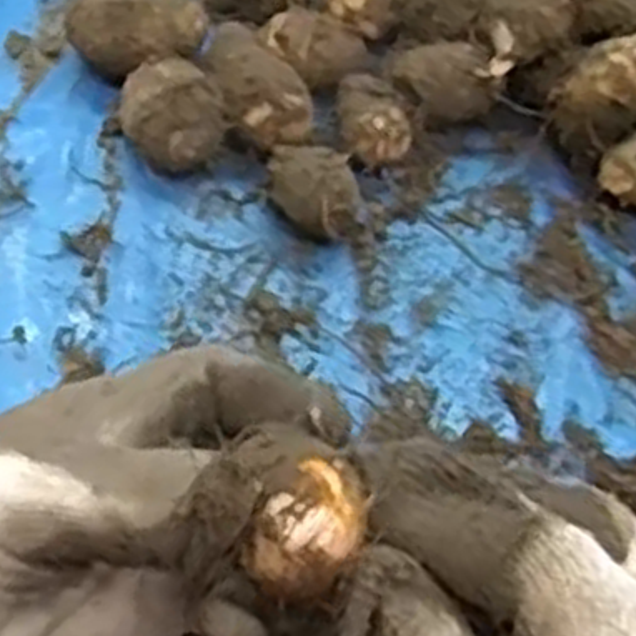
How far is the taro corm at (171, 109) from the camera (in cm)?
50.7
